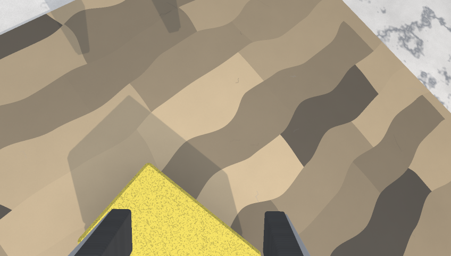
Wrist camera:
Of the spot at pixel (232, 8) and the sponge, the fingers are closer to the sponge.
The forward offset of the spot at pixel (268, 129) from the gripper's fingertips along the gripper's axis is 127 millimeters.
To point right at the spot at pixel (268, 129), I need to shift 51 millimeters right and 25 millimeters up.
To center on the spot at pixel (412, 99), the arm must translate right.
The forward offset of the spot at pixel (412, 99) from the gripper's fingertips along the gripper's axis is 175 millimeters.
